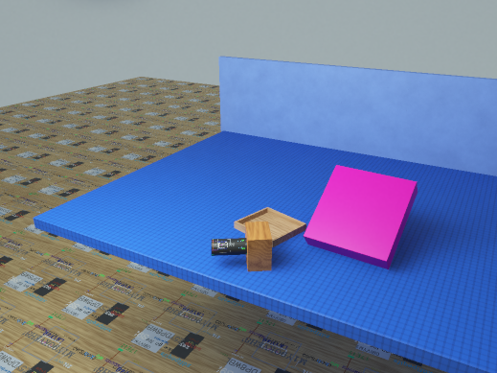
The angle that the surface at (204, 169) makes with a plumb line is 90 deg.
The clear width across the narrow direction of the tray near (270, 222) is 10 centimeters.
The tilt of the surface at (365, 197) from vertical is 53 deg.
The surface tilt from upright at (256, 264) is 0 deg.
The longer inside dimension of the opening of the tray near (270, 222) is 11 centimeters.
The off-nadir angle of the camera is 67 deg.
